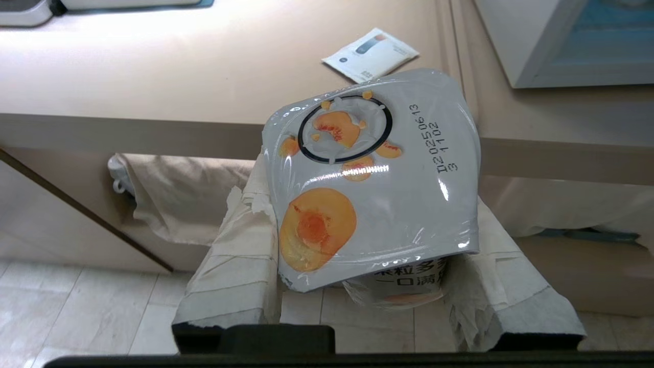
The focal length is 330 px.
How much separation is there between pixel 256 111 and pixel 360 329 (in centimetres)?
93.2

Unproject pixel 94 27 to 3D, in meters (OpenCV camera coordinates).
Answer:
(-0.443, -0.296, 0.626)

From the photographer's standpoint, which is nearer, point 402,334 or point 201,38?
point 201,38

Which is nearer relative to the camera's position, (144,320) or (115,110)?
(115,110)

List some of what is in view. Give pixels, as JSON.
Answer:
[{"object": "cup", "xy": [373, 173]}]

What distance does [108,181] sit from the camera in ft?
2.90

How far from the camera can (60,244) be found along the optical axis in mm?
1082

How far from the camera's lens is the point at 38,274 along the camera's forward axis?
1.33 metres

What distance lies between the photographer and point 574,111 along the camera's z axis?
44.4 cm

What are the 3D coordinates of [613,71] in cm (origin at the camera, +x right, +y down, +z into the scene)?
(37.4, -14.7, 43.0)

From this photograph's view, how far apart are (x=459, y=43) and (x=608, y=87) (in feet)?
0.70

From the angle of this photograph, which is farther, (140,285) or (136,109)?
(140,285)

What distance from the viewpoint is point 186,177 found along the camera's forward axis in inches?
33.82

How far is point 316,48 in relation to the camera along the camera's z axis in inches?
21.58

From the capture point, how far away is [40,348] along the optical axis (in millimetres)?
1194

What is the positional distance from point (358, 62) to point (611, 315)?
125.9cm

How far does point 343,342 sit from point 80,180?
0.91m

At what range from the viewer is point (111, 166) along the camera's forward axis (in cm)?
85.3
